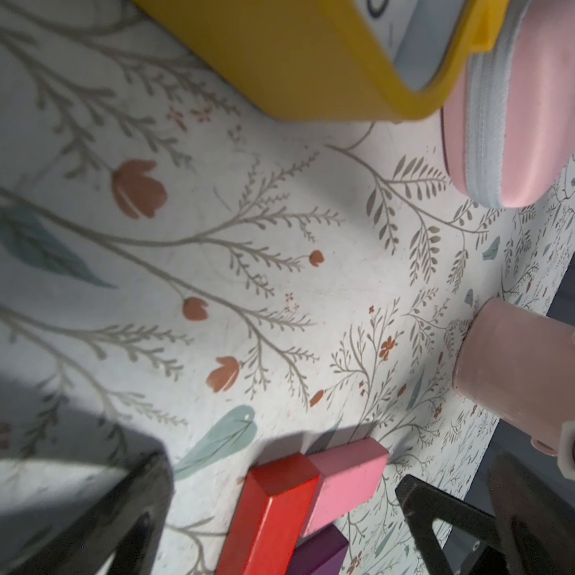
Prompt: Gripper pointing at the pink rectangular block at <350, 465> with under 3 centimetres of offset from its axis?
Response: no

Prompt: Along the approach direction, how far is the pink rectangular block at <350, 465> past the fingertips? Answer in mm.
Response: about 39 millimetres

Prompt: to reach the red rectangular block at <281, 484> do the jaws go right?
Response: no

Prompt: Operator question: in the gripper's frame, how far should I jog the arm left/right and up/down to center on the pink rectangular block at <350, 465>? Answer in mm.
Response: right 9 millimetres / down 53 millimetres

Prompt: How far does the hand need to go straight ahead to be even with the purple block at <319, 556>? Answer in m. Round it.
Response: about 0.03 metres

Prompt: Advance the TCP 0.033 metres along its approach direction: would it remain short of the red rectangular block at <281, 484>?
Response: no

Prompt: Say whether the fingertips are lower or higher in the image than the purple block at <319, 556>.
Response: higher

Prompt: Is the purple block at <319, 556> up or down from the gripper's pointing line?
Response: down

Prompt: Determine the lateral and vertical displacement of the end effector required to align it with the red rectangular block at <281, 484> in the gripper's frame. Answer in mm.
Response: left 20 millimetres / down 30 millimetres

